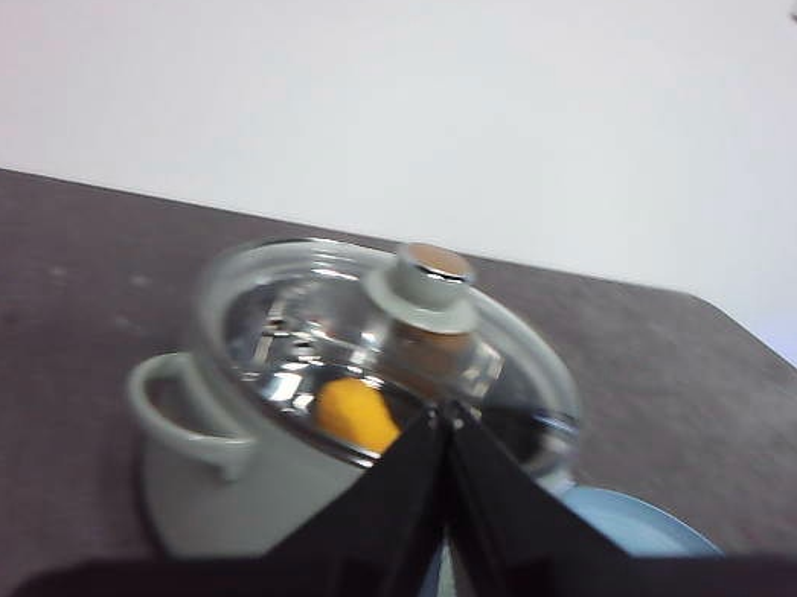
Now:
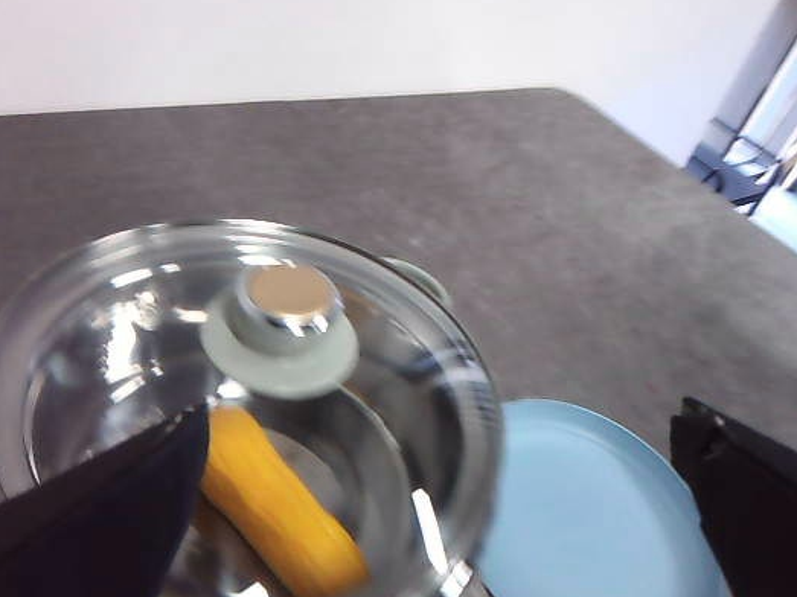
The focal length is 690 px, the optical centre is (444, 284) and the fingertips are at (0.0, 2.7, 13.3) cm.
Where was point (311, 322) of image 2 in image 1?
[450, 278]
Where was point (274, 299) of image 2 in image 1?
[426, 258]
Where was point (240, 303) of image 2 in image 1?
[397, 265]
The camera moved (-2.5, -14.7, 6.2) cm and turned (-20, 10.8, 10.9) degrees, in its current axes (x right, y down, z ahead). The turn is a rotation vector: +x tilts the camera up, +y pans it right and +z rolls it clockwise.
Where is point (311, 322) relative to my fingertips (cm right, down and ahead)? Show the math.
Same point in image 1: (450, 278)
Lens distortion: small
Without the rotation = (450, 278) rotated by (20, -10.8, -10.9) degrees = (288, 37)
Disparity in y = 37 - 322 = -285 px
Pixels from centre = 37 - 284 = -247 px
Depth = (focal length * move down - pixels from centre * move ahead) / disparity = (690 * (-14.7) - (-247) * 6.2) / (-285) = (-10143 - (-1531.4)) / (-285) = -8611.6 / (-285) = 30.2 cm
Right of the camera = (x - centre x) * depth / focal length = (311 - 444) * 30.2 / 690 = -5.8 cm
Down from the camera = (y - centre y) * depth / focal length = (322 - 284) * 30.2 / 690 = 1.7 cm
From the fingertips = (right, down, depth) - fingertips = (-5.8, 1.7, 30.2) - (0.0, 2.7, 13.3) = (-5.8, -1.0, 16.9) cm
Between the fingers? no
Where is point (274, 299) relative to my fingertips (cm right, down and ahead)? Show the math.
Same point in image 1: (426, 258)
Lens distortion: small
Without the rotation = (426, 258) rotated by (20, -10.8, -10.9) degrees = (256, 18)
Disparity in y = 18 - 299 = -281 px
Pixels from centre = 18 - 284 = -266 px
Depth = (focal length * move down - pixels from centre * move ahead) / disparity = (690 * (-14.7) - (-266) * 6.2) / (-281) = (-10143 - (-1649.2)) / (-281) = -8493.8 / (-281) = 30.2 cm
Right of the camera = (x - centre x) * depth / focal length = (274 - 444) * 30.2 / 690 = -7.4 cm
Down from the camera = (y - centre y) * depth / focal length = (299 - 284) * 30.2 / 690 = 0.7 cm
From the fingertips = (right, down, depth) - fingertips = (-7.4, 0.7, 30.2) - (0.0, 2.7, 13.3) = (-7.4, -2.0, 16.9) cm
Between the fingers? no
